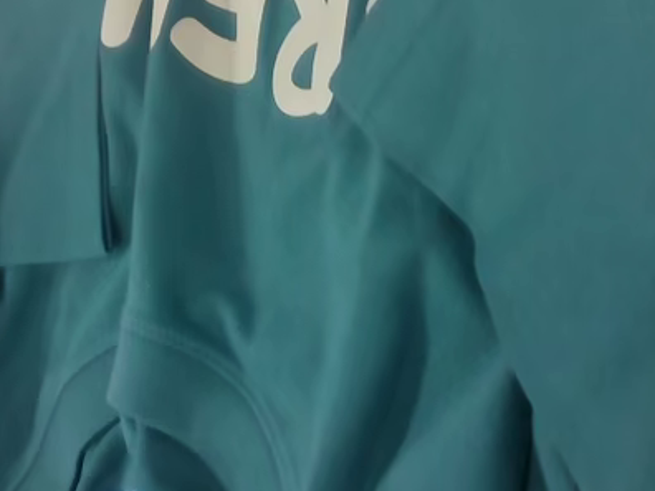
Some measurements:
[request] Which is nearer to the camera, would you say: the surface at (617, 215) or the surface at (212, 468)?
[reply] the surface at (617, 215)
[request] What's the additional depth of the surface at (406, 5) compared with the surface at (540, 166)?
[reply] 3.4 centimetres
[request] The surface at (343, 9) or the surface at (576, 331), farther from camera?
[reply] the surface at (343, 9)
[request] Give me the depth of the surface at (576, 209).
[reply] 21.6 centimetres
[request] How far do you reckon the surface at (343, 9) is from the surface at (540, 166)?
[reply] 8.4 centimetres
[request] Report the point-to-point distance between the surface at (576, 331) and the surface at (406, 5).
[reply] 9.6 centimetres
